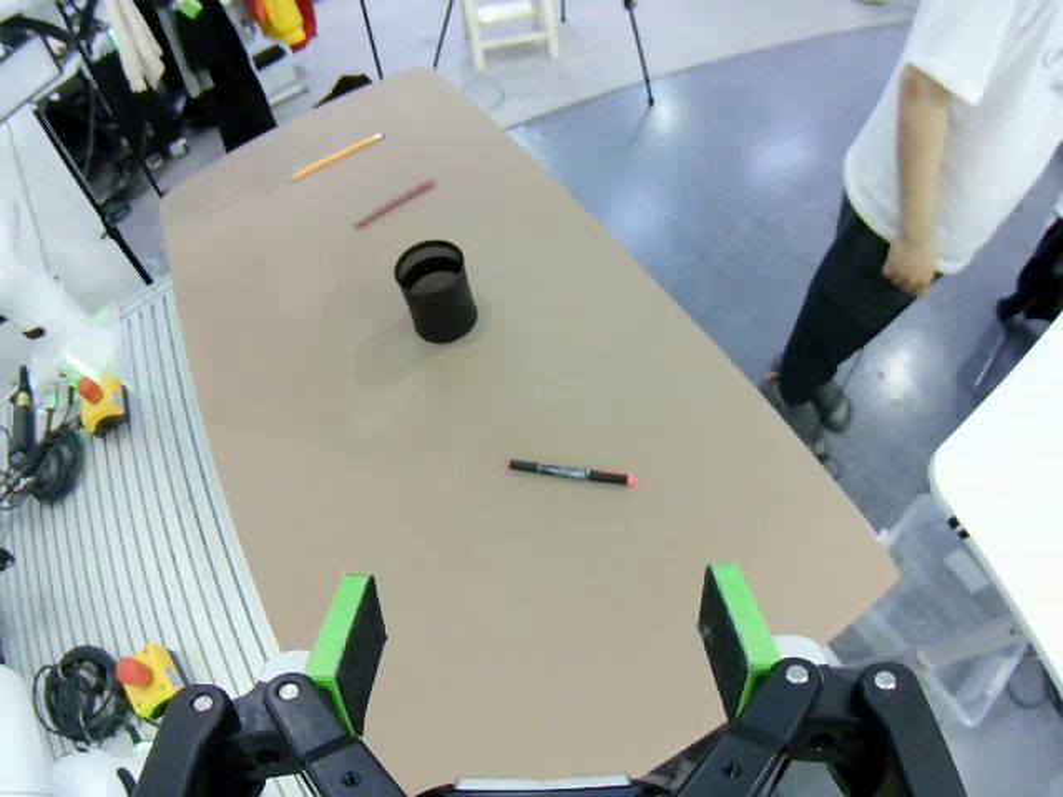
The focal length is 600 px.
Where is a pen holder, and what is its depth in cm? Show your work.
Location: (429, 269)
Opposite edges: (423, 243), (447, 340)
Apparent size = √((447 − 423)² + (340 − 243)²) = 100 px
Physical size ≈ 12.0 cm
Depth = focal length × physical size / apparent size = 600 × 12.0 / 100 = 72.0 cm
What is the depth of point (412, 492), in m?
0.641
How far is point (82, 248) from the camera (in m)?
1.092
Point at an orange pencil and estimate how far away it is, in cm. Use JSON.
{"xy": [377, 136], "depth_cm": 96.3}
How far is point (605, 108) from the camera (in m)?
2.440
